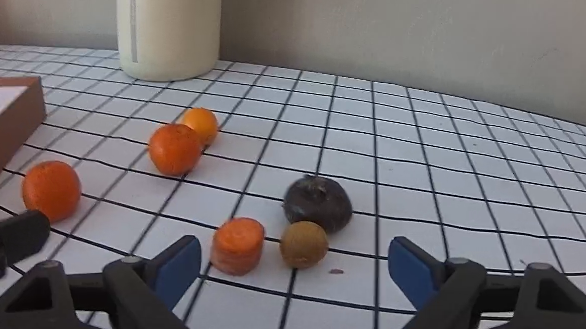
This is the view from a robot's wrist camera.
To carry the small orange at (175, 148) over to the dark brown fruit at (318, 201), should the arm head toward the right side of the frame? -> yes
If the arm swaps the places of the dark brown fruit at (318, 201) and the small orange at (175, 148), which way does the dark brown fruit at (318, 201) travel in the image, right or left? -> left
